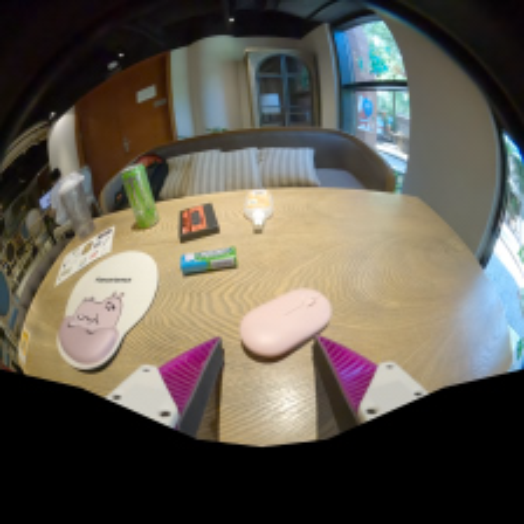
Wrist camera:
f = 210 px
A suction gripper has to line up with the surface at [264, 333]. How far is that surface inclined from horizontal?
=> Approximately 5 deg
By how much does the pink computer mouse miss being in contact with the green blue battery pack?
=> Approximately 9.1 cm
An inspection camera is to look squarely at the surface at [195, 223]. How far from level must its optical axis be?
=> Approximately 89 deg
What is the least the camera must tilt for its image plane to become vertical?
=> Approximately 41 deg
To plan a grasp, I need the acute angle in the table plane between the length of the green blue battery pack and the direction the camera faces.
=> Approximately 86 deg
